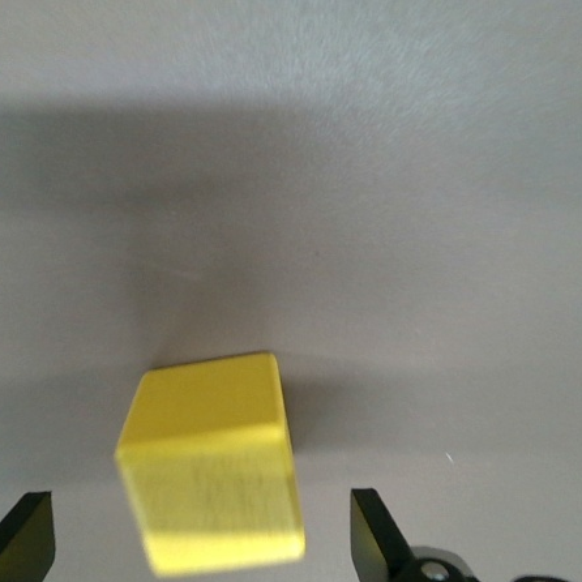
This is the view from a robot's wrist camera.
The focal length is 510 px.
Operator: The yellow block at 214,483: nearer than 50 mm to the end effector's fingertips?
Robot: Yes.
